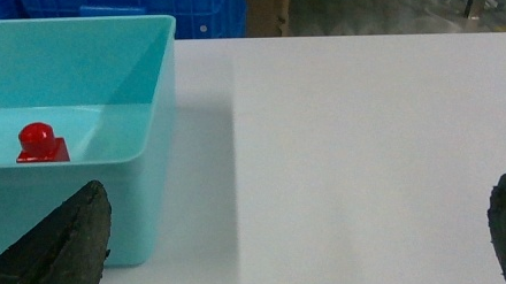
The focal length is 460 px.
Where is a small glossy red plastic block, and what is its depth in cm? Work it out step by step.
Pixel: (41, 146)
Endpoints: (21, 143), (65, 141)
Size in the image = sqrt((65 - 21)**2 + (143 - 141)**2) = 44 px
Actual size ~ 3.4 cm
Depth = focal length * actual size / size in the image = 460 * 3.4 / 44 = 35.5 cm
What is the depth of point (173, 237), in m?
0.35
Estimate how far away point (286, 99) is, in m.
0.52
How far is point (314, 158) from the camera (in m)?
0.44
